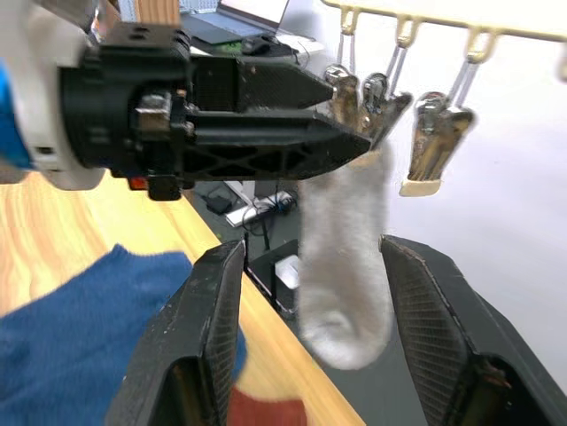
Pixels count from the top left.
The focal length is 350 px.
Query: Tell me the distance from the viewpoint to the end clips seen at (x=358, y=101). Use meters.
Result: 0.179 meters
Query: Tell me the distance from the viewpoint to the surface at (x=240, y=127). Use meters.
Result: 0.122 meters
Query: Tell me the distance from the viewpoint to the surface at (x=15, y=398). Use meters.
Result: 0.231 meters
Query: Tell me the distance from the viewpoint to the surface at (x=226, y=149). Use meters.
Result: 0.121 meters
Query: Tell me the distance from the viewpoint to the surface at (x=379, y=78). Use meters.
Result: 0.162 meters
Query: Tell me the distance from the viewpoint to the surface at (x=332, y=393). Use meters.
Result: 0.270 meters
